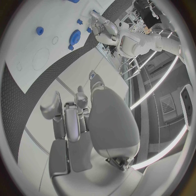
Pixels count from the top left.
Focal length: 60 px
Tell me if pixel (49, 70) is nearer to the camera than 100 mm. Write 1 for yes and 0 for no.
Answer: 0
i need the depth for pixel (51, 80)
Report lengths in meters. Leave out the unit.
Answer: 0.272
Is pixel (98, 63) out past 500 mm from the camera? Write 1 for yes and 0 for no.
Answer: 1
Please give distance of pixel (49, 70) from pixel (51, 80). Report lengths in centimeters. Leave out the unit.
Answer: 9.5
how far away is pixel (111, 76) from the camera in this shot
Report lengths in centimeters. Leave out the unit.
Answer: 129.3
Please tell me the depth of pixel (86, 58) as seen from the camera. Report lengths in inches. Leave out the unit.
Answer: 42.1
